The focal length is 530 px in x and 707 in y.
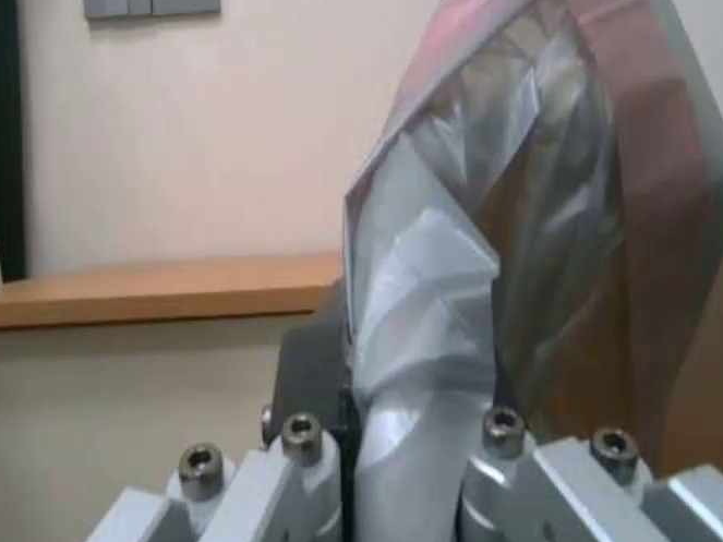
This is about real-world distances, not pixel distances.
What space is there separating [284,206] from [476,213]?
55.7 centimetres

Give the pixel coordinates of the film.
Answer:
(554, 201)

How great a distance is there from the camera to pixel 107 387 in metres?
0.363

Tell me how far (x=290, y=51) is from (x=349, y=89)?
8.1cm

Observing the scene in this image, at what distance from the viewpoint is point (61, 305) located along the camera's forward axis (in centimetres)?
34.2

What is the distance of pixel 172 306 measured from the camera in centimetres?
33.8

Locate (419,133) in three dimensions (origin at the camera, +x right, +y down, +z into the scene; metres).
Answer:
(0.014, -0.025, 0.132)

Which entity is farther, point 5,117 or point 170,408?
point 5,117

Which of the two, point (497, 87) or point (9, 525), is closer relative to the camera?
point (497, 87)

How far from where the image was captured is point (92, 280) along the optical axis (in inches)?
16.53

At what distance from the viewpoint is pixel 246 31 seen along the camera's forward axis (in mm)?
654

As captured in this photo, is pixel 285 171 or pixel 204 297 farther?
pixel 285 171

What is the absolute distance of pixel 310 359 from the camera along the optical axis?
128 millimetres

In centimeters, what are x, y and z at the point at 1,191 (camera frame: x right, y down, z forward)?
(-43.8, -7.3, 62.5)

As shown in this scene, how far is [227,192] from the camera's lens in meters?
0.666

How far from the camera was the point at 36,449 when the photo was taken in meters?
0.369

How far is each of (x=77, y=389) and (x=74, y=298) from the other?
5.6cm

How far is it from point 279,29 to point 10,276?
0.407 metres
